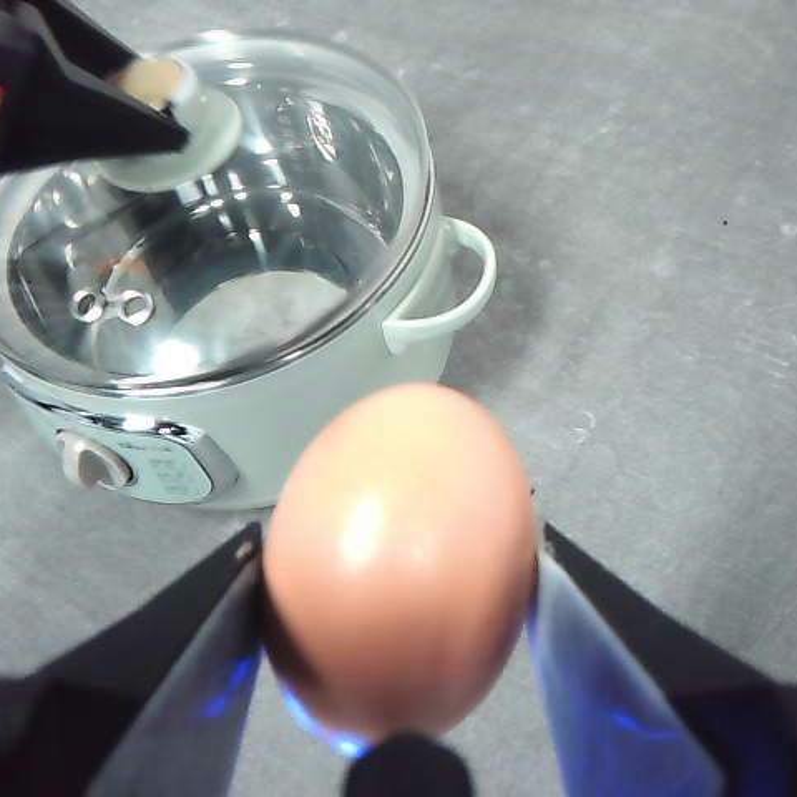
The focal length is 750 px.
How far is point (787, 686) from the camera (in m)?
0.06
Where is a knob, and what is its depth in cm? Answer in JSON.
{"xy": [90, 464], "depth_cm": 35.0}
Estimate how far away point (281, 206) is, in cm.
46.4
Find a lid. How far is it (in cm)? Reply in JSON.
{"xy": [201, 264], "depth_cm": 48.8}
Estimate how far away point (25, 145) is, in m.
0.28
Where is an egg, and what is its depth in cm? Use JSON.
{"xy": [400, 555], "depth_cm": 9.9}
